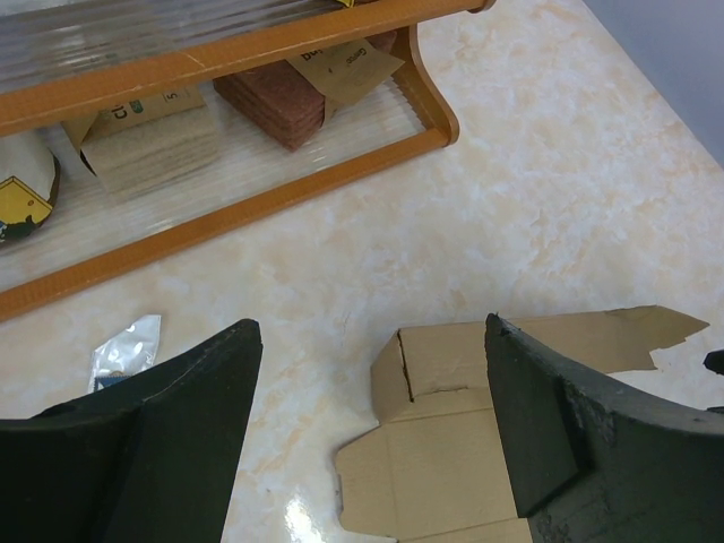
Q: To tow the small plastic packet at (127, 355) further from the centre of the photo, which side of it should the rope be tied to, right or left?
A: Left.
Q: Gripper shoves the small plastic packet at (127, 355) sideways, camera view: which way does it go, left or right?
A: Left.
